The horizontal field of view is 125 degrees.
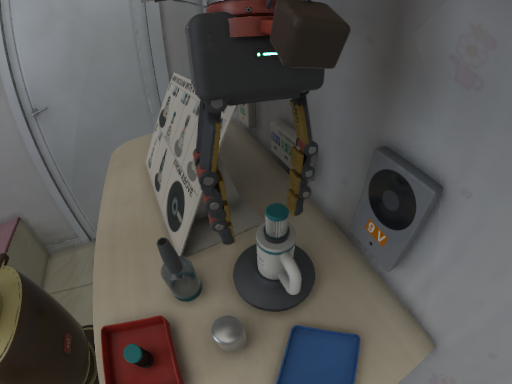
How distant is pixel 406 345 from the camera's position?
264 millimetres

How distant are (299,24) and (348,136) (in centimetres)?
34.1

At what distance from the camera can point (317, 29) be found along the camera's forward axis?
0.065m

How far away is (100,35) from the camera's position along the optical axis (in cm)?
78.7

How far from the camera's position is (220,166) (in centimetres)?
45.8

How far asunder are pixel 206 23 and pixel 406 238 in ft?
1.071

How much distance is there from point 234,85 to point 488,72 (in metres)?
0.246

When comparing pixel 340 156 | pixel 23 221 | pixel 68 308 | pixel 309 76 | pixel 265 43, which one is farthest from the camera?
pixel 23 221

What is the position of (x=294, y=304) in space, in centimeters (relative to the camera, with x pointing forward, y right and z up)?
(33.8, 6.1, -17.8)

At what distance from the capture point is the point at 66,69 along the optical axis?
79.4cm

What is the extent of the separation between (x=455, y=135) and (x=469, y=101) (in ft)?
0.144

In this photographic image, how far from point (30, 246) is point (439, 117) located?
6.736 ft

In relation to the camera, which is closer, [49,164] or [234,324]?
[234,324]

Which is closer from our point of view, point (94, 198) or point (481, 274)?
point (481, 274)

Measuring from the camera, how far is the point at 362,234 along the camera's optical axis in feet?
1.188

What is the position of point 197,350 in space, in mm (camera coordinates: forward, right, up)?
(290, -88, -239)

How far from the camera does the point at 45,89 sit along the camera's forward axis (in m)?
0.785

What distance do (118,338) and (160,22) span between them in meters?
1.245

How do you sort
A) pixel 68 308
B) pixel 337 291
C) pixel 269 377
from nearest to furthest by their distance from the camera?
pixel 269 377, pixel 337 291, pixel 68 308

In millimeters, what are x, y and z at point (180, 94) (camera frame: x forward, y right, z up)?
(508, -181, 234)

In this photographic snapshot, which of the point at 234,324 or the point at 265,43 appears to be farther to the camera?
the point at 234,324

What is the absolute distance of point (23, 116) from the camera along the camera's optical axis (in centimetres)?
76.8

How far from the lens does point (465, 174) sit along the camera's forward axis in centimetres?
18.9
